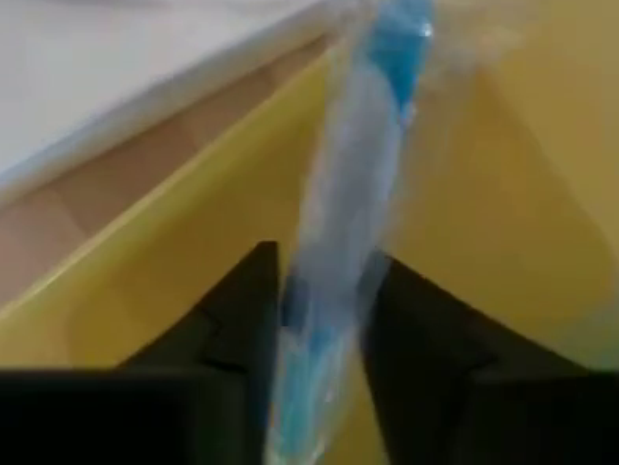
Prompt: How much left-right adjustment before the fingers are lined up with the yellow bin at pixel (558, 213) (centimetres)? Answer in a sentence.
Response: For the fingers to line up with the yellow bin at pixel (558, 213), the hand should shift 8.2 cm right.

